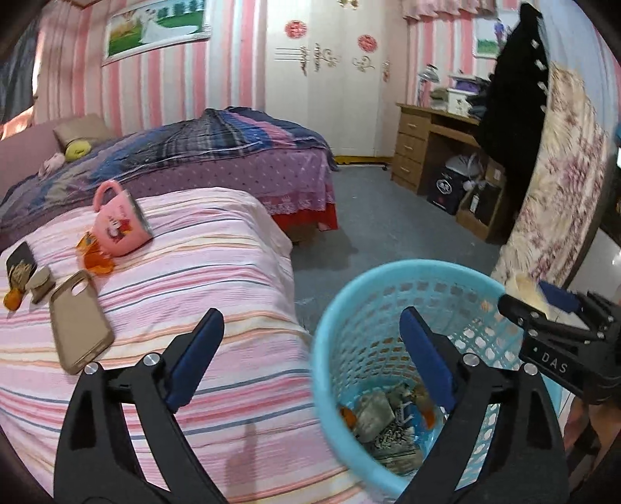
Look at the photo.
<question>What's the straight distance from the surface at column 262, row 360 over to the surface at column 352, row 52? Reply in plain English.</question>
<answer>They're about 2.61 m apart.</answer>
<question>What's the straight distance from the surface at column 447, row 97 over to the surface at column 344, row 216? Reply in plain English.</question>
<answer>They're about 1.49 m apart.</answer>
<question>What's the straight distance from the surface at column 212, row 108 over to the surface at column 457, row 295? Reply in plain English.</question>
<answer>They're about 2.76 m apart.</answer>
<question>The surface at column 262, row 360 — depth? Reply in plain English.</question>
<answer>Looks like 0.16 m.</answer>
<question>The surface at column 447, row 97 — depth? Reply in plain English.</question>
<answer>I'd estimate 1.53 m.</answer>
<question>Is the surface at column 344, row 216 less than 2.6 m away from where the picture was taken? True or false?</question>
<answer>true</answer>
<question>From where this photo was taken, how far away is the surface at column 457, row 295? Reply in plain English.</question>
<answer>0.25 m, roughly.</answer>
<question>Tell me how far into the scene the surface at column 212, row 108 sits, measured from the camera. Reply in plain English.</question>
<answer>2.15 m or so.</answer>
